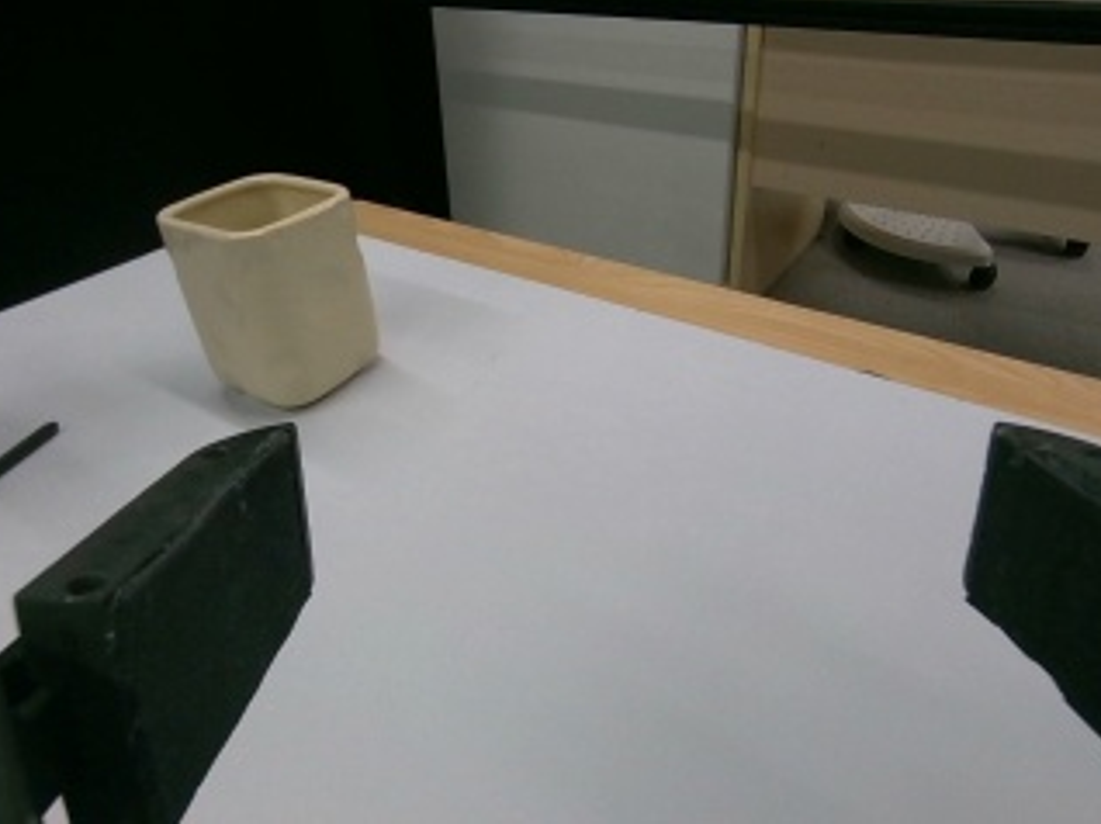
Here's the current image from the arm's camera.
Q1. Tapping the cup located at x=268, y=289 on its right edge sends it which way, toward the centre or away from the centre of the image?
1. toward the centre 2. away from the centre
A1. 2. away from the centre

Q2. Suppose a robot must pull the cup located at x=268, y=289, not push it, so it lines up with the image centre. Which side of the cup located at x=268, y=289 should the gripper hold, left or right?
1. right 2. left
A2. 1. right

